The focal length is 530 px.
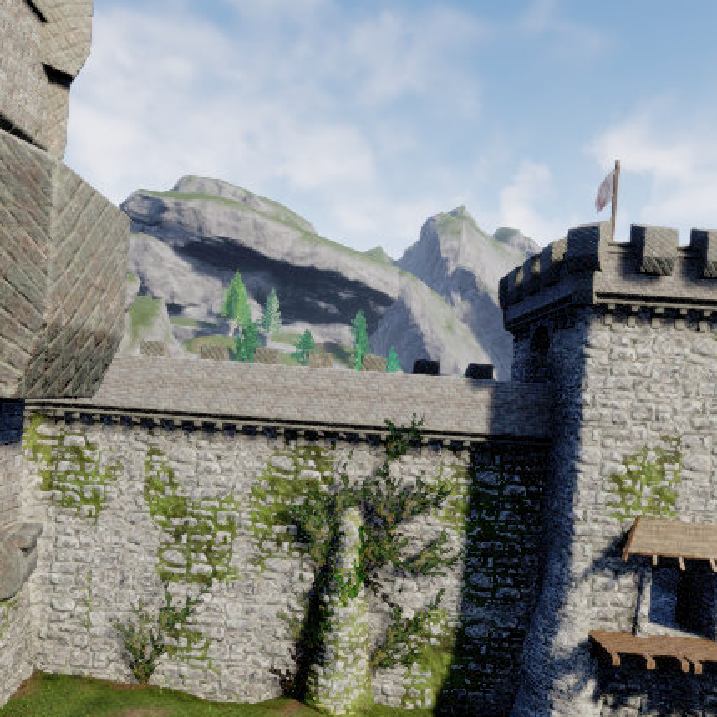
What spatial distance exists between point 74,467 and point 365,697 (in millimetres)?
17956

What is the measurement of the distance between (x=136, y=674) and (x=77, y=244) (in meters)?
27.5

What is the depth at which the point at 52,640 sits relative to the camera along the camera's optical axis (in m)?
24.8

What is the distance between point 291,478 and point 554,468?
12.4 meters

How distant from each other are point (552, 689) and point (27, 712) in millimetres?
22310

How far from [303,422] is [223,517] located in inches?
243

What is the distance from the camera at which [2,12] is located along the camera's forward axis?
940 centimetres

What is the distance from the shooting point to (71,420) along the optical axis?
25558mm

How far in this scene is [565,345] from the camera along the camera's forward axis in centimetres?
2525

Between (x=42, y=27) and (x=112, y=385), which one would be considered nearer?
(x=42, y=27)

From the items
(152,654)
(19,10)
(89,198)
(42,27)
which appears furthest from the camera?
(152,654)

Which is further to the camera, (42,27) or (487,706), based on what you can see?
(487,706)

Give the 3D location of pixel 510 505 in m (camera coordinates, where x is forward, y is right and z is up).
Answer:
(25.90, 7.32, -7.26)

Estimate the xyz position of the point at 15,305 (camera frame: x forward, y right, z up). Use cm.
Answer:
(385, -252, 38)

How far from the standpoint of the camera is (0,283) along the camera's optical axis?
3.86 meters

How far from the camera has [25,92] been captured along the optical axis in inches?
398

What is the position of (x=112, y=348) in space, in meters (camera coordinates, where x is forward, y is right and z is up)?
(5.08, -2.38, 0.08)

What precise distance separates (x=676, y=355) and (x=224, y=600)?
23.5m

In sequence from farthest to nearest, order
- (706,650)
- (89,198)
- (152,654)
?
(152,654)
(706,650)
(89,198)

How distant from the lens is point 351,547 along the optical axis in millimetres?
25028

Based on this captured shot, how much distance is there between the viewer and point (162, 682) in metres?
24.8

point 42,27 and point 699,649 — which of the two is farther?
point 699,649

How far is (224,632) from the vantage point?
25.1m
